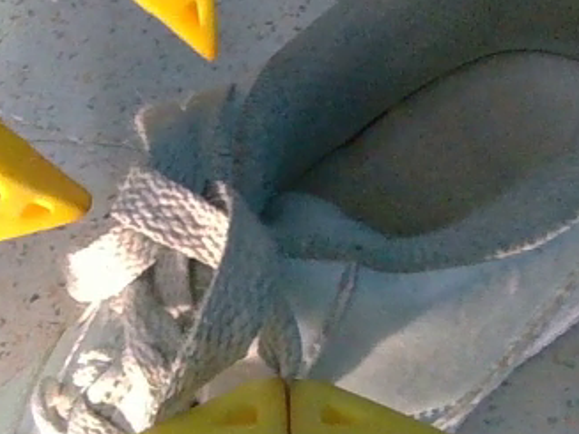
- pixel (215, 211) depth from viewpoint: 9.2 centimetres
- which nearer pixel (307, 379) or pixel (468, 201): Pixel (307, 379)
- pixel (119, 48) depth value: 26.5 centimetres
